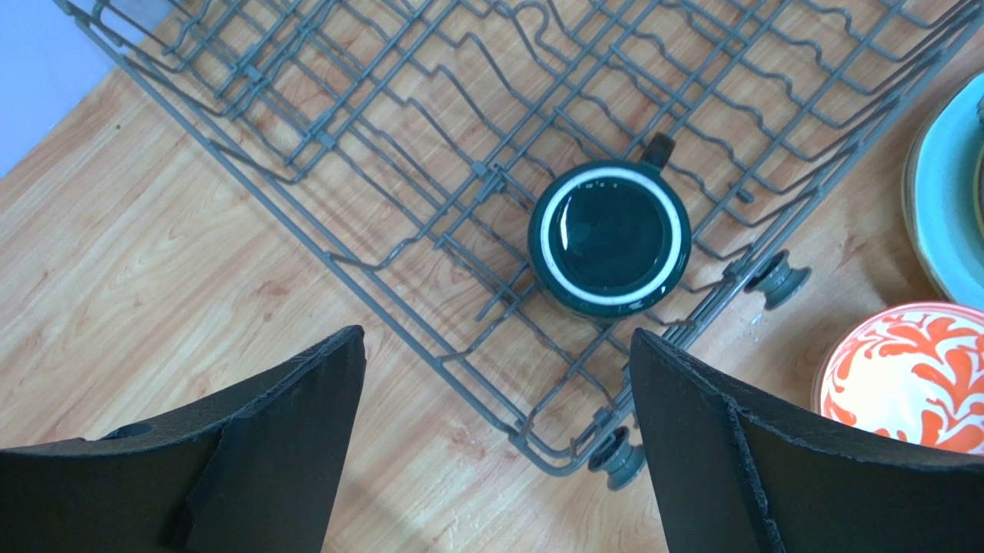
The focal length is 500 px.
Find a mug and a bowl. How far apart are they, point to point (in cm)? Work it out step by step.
Mug: at (608, 240), depth: about 25.2 cm
Bowl: at (913, 369), depth: about 29.4 cm
Offset in the image plane: about 20.5 cm
Depth offset = 29.4 - 25.2 = 4.2 cm
Straight-line distance = sqrt(offset in the image plane^2 + depth offset^2) = sqrt(20.5^2 + 4.2^2) = 20.9 cm
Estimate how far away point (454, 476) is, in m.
0.340
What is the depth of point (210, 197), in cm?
38.6
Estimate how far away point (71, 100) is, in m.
0.407
